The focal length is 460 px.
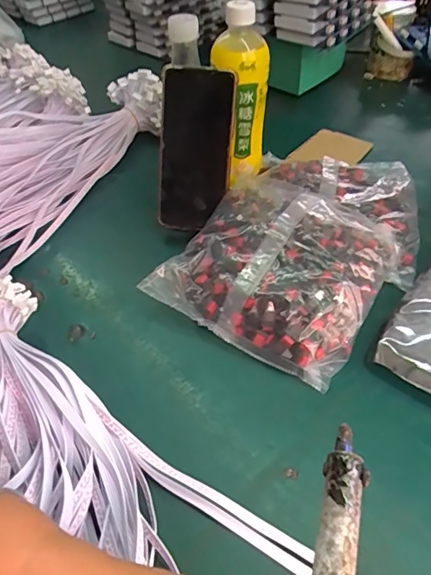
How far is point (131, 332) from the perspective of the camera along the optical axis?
42.8 cm

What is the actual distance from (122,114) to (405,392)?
512mm

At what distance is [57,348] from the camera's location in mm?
410

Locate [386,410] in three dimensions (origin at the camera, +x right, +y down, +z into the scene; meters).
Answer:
(0.138, 0.099, 0.369)

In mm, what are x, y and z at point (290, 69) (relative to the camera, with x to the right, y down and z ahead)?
(117, -340, 714)

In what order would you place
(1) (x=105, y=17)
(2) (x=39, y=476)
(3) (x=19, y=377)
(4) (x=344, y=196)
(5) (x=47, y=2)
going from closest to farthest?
(2) (x=39, y=476)
(3) (x=19, y=377)
(4) (x=344, y=196)
(1) (x=105, y=17)
(5) (x=47, y=2)

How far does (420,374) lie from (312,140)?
39.6 centimetres

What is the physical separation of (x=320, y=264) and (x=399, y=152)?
361 millimetres

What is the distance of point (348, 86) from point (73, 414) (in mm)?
716

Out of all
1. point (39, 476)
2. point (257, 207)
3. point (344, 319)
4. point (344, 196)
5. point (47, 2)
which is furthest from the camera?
point (47, 2)

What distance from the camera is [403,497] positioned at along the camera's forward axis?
32.5cm

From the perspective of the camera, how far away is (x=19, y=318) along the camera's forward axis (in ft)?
1.306

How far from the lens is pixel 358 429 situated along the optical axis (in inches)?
14.08

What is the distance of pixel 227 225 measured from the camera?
44.2cm

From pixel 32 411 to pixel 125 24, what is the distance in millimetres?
822

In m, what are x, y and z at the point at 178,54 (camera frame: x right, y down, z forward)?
(-0.040, -0.250, 0.490)

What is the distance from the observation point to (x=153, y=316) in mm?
436

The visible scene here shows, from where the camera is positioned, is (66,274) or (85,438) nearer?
(85,438)

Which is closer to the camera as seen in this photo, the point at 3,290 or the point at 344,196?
the point at 3,290

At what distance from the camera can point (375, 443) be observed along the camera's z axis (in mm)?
350

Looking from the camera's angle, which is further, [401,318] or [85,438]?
[401,318]

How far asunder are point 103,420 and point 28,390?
6.1 centimetres

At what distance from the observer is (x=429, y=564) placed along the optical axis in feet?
0.973
